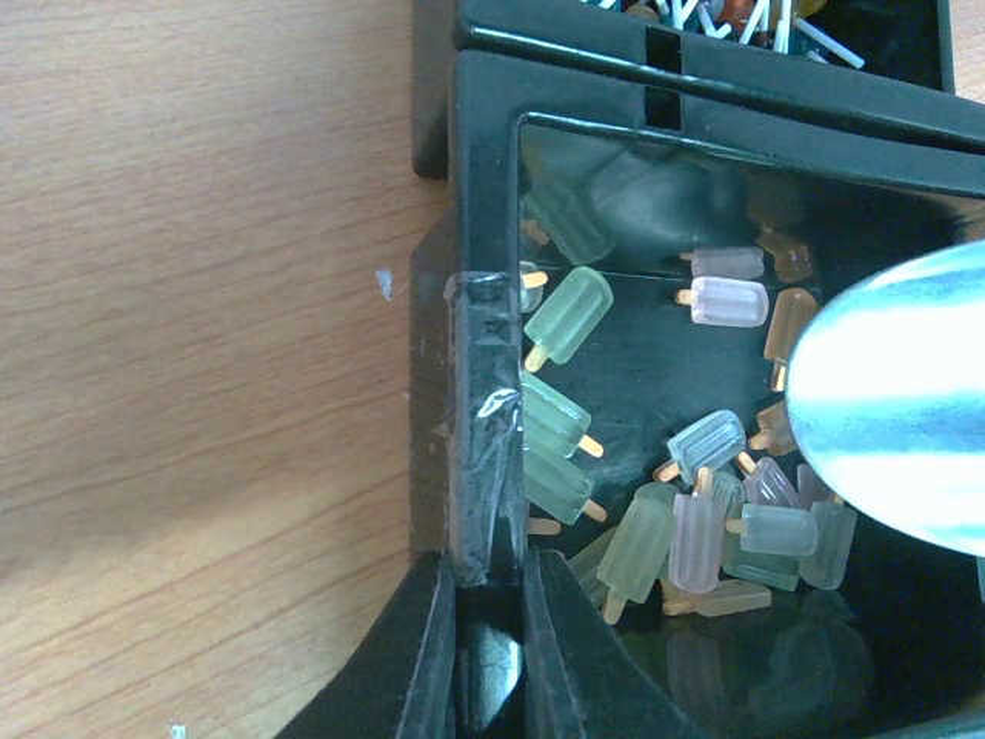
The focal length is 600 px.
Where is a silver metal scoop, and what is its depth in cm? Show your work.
Position in the image: (887, 365)
Endpoints: (885, 271), (885, 522)
Apparent size = 522 - 271 = 251 px
Real size ~ 5.4 cm
Distance = focal length * real size / apparent size = 600 * 5.4 / 251 = 12.9 cm
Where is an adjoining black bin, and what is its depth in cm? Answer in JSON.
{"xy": [881, 655], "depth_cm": 15.5}
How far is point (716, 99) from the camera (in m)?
0.11
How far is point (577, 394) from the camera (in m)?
0.17
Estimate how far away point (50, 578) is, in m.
0.13
